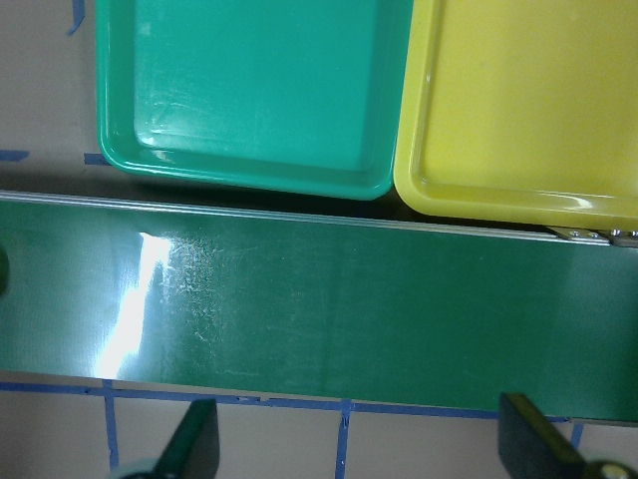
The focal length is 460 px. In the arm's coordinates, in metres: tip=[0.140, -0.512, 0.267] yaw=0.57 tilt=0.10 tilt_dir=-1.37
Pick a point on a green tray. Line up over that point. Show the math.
Green tray: at (271, 95)
Spot straight below the gripper: (346, 262)
Offset right in the picture ≈ -0.060 m
Offset up in the picture ≈ 0.131 m
Picture right, in the arm's axes = (cos(yaw), sin(yaw)) = (cos(0.57), sin(0.57)) = (0.842, 0.540)
Picture up, in the arm's axes = (-sin(yaw), cos(yaw)) = (-0.540, 0.842)
Move = offset right × picture right + offset up × picture up = -0.060 × (0.842, 0.540) + 0.131 × (-0.540, 0.842) = (-0.121, 0.078) m
Goal = tip + move = (0.140, -0.512) + (-0.121, 0.078) = (0.019, -0.434) m
Length of the move = √((-0.121)² + 0.078²) = 0.144 m
Already lined up (within 0.02 m)? 0.144 ≥ 0.02, so no
